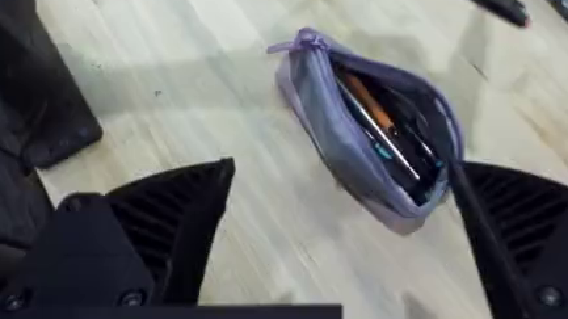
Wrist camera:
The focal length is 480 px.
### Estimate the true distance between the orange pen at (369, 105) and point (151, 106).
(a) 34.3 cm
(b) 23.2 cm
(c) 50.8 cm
b

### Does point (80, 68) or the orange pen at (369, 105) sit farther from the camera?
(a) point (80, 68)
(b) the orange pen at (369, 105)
a

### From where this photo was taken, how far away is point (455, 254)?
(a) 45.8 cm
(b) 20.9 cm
a

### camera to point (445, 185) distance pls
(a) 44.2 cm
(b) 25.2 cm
a

